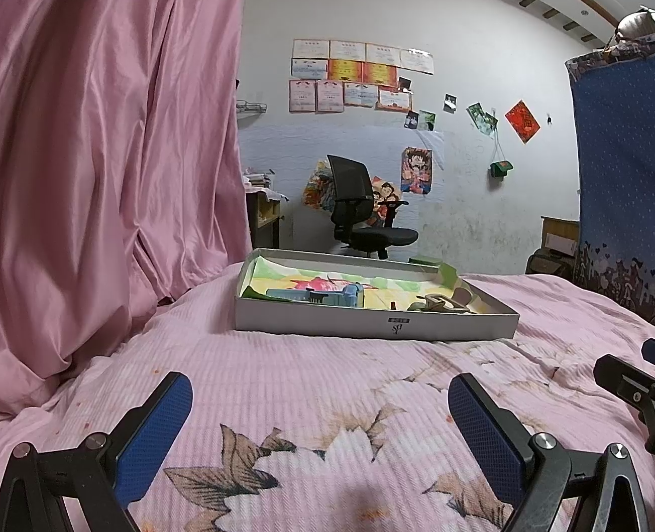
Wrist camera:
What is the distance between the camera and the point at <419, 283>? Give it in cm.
55.0 centimetres
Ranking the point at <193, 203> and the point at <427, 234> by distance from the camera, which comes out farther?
the point at <427, 234>
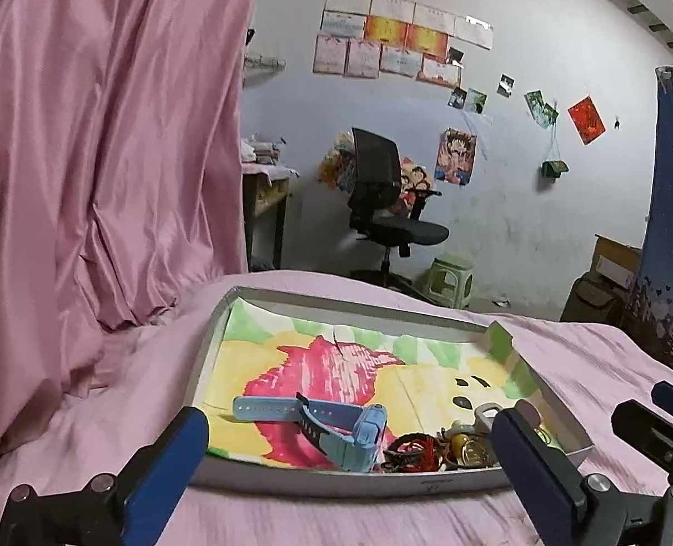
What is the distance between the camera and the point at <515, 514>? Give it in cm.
17.8 centimetres
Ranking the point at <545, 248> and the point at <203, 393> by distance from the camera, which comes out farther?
the point at <545, 248>
